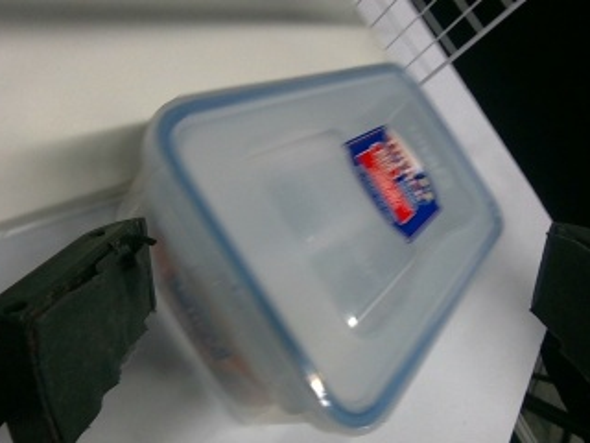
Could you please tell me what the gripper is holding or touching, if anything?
The gripper's jaws are open around a clear plastic container, and it doesn't appear to be gripping anything.
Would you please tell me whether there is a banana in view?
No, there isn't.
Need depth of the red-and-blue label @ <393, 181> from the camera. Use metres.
~0.183 meters
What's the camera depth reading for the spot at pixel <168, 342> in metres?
~0.163 meters
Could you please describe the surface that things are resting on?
A plain white surface.
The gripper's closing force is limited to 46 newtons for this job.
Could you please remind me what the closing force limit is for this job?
The closing force limit is 46 newtons.
